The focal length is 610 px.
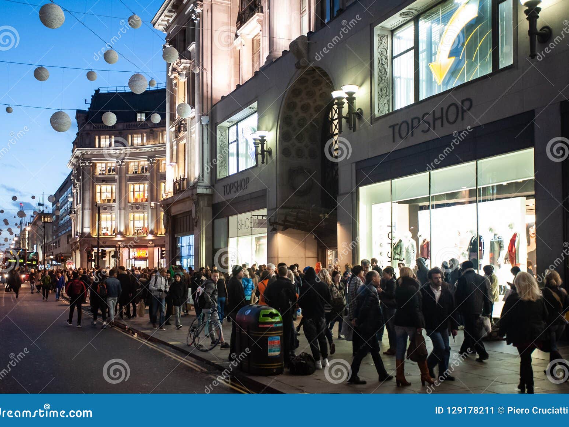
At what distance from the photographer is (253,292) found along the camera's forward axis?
19.0 meters

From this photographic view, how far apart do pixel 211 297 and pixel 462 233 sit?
279 inches

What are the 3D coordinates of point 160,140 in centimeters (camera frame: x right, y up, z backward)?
(-1475, 868, -7215)

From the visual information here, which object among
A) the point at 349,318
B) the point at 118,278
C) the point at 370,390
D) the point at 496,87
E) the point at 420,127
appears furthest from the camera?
the point at 118,278

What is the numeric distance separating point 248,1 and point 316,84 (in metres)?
11.2

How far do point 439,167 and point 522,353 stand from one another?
980 cm

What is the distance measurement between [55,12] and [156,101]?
65357mm

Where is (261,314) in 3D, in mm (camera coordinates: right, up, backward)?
(-393, -1753, -10476)

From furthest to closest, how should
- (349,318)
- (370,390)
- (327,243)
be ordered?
(327,243) > (349,318) > (370,390)

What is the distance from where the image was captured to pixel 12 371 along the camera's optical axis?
1099cm

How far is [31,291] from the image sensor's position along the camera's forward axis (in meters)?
49.5

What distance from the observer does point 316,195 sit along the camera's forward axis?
91.8 feet

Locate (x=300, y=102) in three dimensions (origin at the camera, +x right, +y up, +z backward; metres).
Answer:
(0.70, 4.90, -26.81)

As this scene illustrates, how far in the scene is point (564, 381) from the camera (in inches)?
367

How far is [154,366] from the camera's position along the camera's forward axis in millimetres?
11510

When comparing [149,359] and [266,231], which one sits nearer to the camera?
[149,359]

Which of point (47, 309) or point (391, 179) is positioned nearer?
point (391, 179)

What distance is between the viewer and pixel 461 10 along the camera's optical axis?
1678cm

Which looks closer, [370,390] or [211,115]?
[370,390]

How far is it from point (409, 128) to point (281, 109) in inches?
372

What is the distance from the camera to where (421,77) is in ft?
60.3

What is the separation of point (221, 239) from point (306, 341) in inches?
811

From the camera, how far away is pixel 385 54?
2007cm
